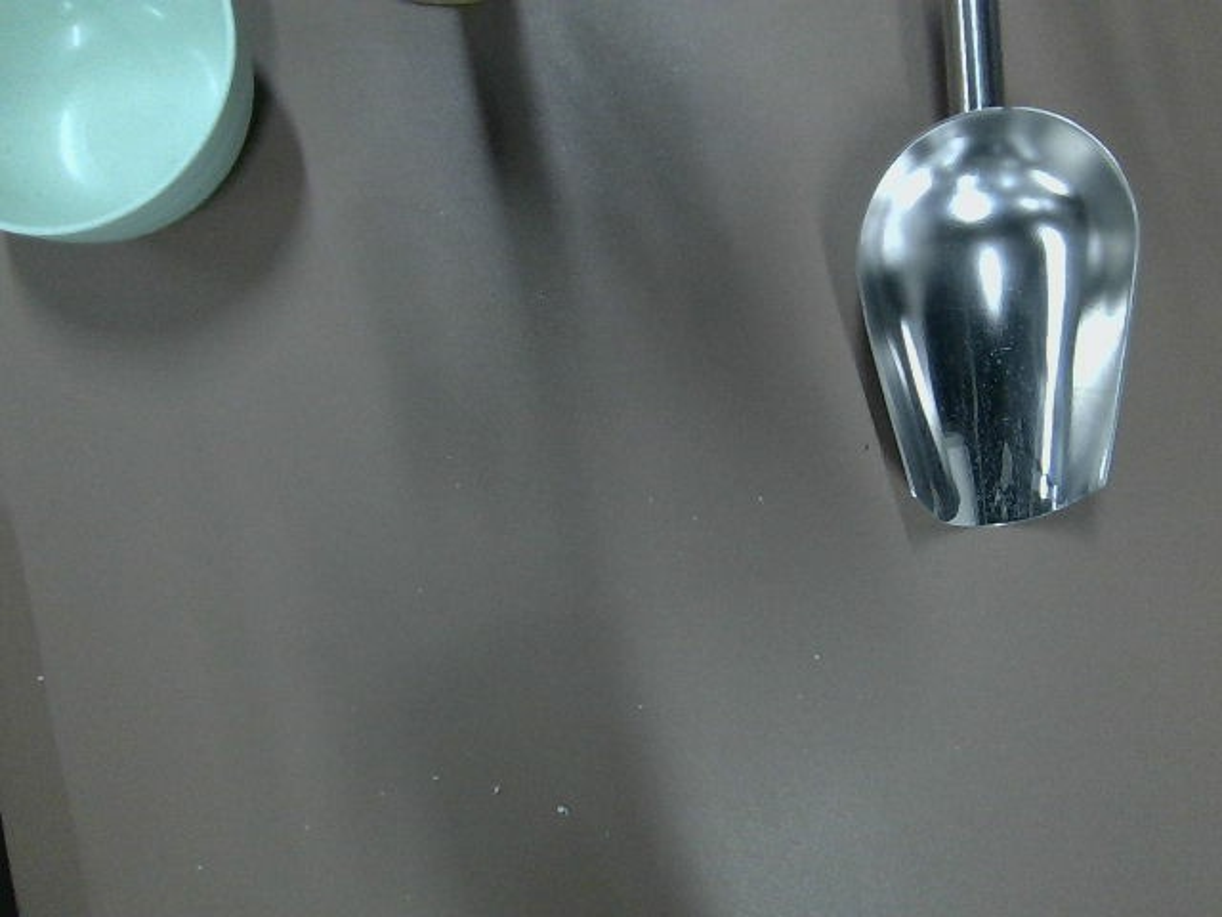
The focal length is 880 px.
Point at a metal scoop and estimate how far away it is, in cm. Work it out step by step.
Position in the image: (997, 316)
Opposite edges: (858, 263), (1137, 263)
Span in the image = 1137 − 858 = 279 px
Real span ≈ 9.4 cm
Distance from the camera = focal length × real span / span in the image = 880 × 9.4 / 279 = 29.6 cm
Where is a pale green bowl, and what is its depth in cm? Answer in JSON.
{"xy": [96, 98], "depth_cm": 37.4}
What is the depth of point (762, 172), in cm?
35.5
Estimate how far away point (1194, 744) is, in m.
0.323
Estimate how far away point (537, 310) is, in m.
0.358
